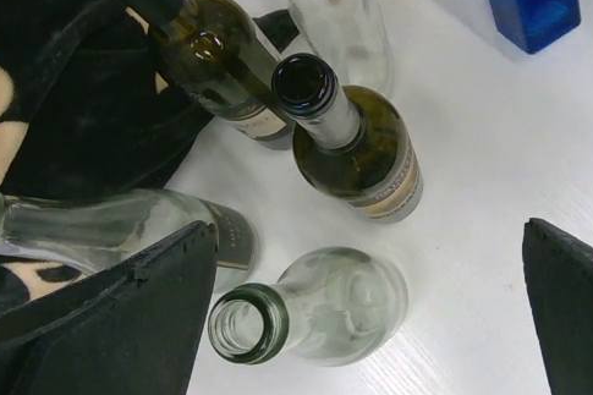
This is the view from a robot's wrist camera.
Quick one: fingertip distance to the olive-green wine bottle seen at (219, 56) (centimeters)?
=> 24
